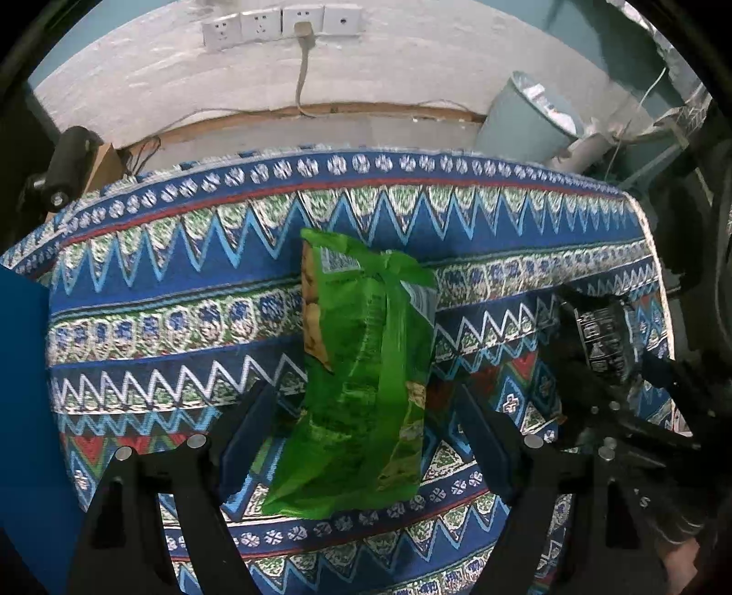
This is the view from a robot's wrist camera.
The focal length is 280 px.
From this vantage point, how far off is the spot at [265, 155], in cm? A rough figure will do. approximately 14 centimeters
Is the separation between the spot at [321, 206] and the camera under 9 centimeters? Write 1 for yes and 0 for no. 0
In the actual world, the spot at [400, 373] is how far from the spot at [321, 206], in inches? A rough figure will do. approximately 4 inches
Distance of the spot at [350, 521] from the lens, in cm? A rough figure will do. approximately 13 centimeters
